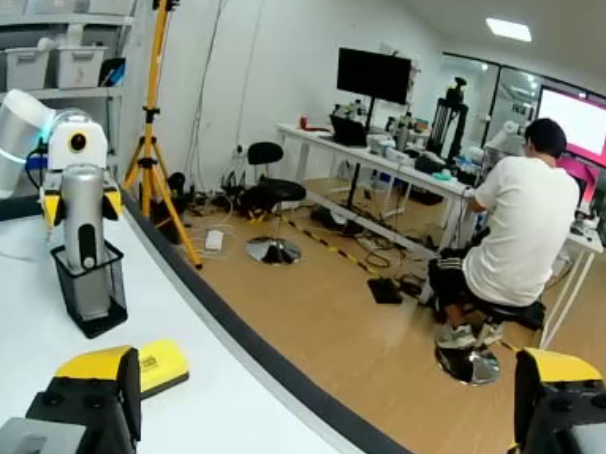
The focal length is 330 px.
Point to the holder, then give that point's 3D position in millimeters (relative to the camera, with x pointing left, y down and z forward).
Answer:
(94, 285), at (244, 70, 330)

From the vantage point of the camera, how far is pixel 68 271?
30.4cm

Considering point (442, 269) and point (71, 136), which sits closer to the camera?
point (71, 136)

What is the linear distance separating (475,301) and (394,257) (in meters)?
1.18

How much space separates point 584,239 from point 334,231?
187.5 centimetres

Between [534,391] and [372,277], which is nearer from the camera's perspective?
[534,391]

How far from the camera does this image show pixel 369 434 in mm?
303

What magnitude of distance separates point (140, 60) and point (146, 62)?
5.7cm

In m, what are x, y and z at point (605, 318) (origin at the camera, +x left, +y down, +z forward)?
(-2.553, 0.845, 1.896)

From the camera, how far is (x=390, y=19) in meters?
3.76

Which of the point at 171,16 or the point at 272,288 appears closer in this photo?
the point at 272,288

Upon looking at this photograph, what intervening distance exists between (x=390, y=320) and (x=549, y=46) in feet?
14.81

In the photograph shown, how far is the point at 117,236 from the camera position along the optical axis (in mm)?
577

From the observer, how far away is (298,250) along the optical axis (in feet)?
7.51

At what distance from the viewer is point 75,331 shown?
34.4 centimetres

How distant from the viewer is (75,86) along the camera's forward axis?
1370mm

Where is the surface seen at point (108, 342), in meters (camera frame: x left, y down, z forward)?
(0.244, 0.145, 0.348)

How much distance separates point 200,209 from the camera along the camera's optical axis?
8.716 feet
